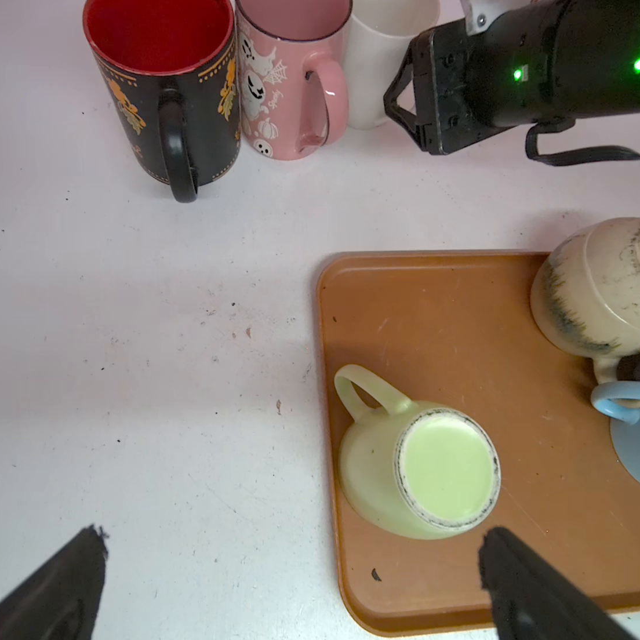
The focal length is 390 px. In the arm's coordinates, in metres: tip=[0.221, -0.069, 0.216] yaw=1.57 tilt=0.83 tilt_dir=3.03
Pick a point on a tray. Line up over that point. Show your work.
Tray: at (444, 316)
Spot straight below the gripper: (261, 508)
Error right in the image ≈ 0.158 m
Error up in the image ≈ 0.144 m
Image right, in the arm's axes = (cos(yaw), sin(yaw)) = (cos(1.57), sin(1.57)) = (0.001, 1.000)
Image up, in the arm's axes = (-sin(yaw), cos(yaw)) = (-1.000, 0.001)
Move = error right × image right + error up × image up = 0.158 × (0.001, 1.000) + 0.144 × (-1.000, 0.001) = (-0.144, 0.158) m
Target = tip + move = (0.221, -0.069) + (-0.144, 0.158) = (0.077, 0.089) m
Length of the move = √((-0.144)² + 0.158²) = 0.214 m
Lined up before the move (within 0.02 m)? 0.214 ≥ 0.02, so no
